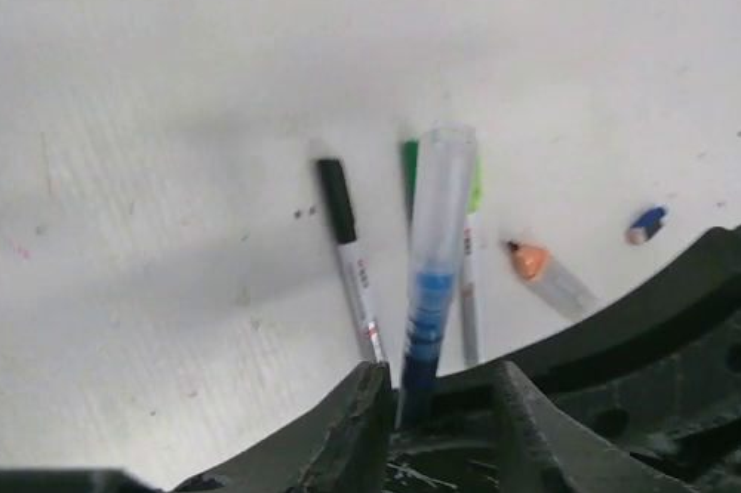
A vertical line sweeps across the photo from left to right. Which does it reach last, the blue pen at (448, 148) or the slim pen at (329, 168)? The blue pen.
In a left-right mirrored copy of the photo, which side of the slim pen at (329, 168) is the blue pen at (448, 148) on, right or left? Left.
